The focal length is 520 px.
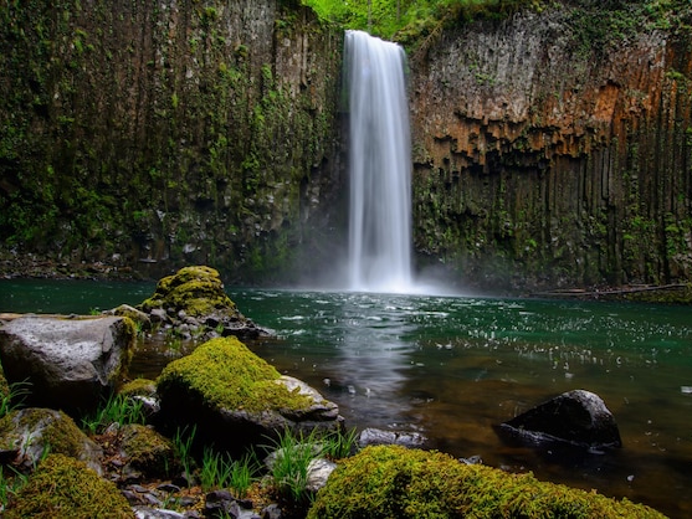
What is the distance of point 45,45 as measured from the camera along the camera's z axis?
24987 millimetres

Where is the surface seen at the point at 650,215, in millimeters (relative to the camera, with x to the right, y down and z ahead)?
(17860, -2586, 30005)

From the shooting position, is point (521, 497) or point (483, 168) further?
point (483, 168)

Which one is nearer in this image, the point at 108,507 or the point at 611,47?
the point at 108,507

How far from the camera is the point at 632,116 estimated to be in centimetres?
3051

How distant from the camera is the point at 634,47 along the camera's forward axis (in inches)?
1201

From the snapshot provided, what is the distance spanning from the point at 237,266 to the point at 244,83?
32.9 feet

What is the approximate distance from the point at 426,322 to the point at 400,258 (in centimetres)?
1726

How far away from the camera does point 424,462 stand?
2237 mm

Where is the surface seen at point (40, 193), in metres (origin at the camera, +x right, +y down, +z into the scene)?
(-14.39, -3.13, 24.98)

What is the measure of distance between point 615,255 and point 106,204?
28.3 m

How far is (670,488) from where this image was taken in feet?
12.3

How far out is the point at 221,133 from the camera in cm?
2807

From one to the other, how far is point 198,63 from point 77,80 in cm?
584

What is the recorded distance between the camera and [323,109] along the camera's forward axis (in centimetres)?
3084

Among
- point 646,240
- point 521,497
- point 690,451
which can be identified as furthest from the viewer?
point 646,240

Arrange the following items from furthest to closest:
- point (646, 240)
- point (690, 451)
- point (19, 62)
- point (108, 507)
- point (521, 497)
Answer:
point (646, 240) → point (19, 62) → point (690, 451) → point (108, 507) → point (521, 497)

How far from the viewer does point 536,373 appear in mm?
7617

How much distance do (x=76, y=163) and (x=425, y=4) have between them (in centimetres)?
2821

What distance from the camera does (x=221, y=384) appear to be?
4.18 metres

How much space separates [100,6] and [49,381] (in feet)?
91.0

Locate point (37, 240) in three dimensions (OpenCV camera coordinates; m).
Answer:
(-14.35, -0.90, 24.71)
